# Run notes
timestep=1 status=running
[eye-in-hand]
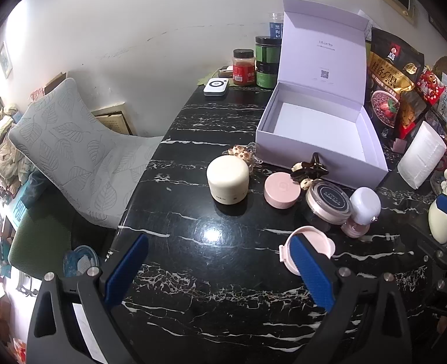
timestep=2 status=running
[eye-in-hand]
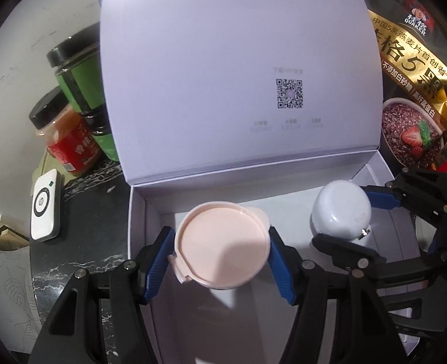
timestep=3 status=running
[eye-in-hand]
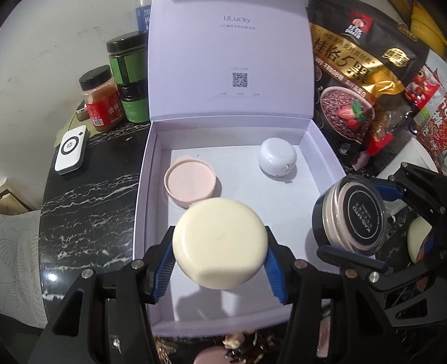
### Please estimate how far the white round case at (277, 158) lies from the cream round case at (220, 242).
149mm

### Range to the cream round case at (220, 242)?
86mm

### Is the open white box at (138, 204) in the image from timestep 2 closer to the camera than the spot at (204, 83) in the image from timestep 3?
yes

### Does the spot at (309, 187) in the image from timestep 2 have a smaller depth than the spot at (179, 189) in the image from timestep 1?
yes

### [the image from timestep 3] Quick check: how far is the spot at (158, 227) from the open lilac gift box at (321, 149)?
228mm

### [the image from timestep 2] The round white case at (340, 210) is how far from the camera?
105mm

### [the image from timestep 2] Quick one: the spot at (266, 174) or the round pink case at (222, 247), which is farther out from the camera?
the spot at (266, 174)

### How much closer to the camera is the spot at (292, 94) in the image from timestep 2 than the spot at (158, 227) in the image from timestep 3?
87mm

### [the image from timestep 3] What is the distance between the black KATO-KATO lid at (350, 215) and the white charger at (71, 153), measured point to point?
366mm

